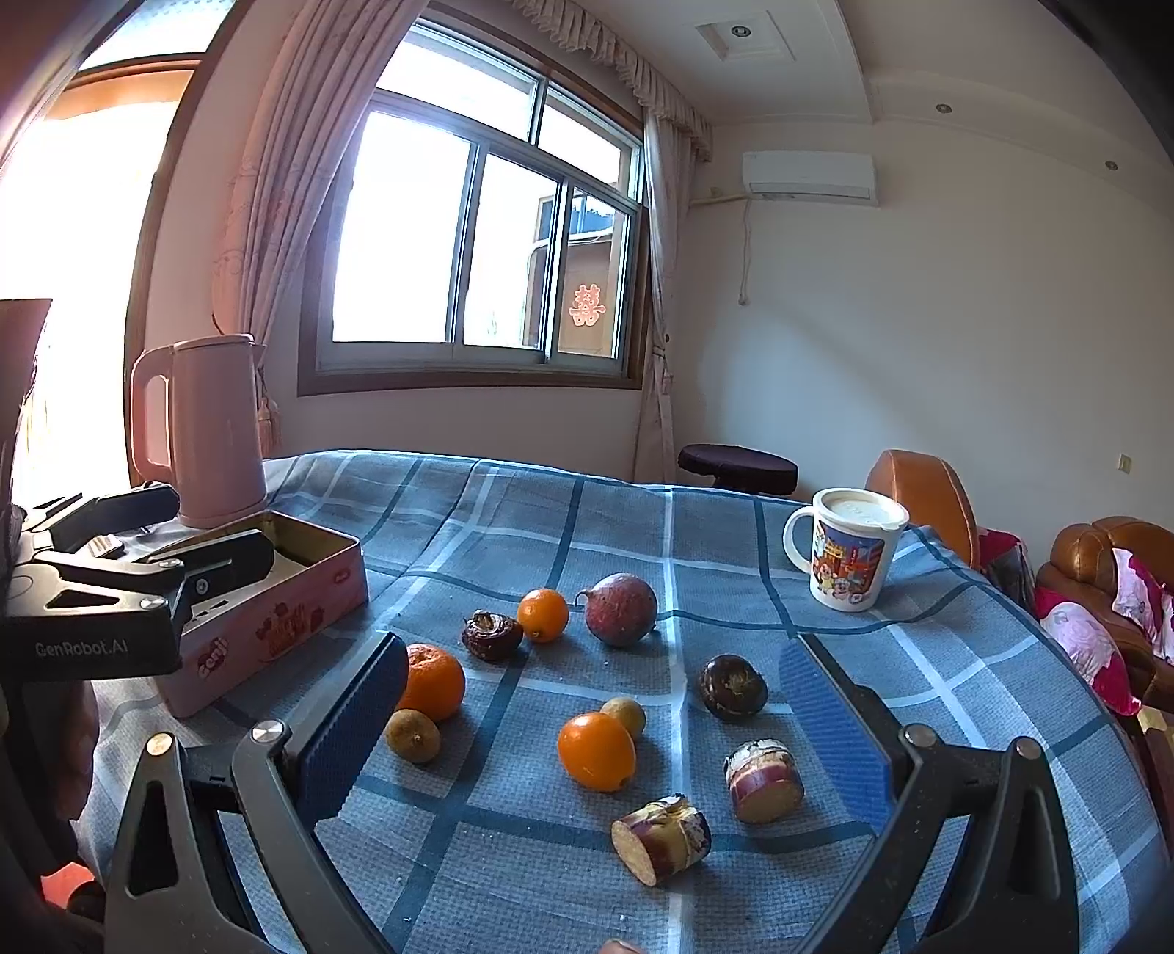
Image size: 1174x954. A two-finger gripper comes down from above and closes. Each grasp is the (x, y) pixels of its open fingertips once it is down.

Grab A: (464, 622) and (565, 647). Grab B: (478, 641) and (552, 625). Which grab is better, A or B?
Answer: A

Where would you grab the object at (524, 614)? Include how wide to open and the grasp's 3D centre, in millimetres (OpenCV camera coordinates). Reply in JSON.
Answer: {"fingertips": [[510, 605], [561, 654]], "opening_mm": 69, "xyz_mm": [-41, 86, 306]}

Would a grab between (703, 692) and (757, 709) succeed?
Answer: No

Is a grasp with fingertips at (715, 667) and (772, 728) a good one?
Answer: Yes

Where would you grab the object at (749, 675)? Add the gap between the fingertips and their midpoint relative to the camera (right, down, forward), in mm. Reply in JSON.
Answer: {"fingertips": [[681, 686], [779, 714]], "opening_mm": 64, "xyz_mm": [83, 118, 245]}

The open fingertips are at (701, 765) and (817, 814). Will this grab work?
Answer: Yes

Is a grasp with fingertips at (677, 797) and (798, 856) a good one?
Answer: No

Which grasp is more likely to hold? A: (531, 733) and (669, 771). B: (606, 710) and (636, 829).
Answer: A

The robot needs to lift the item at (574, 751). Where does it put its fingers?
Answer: [[531, 752], [657, 766]]

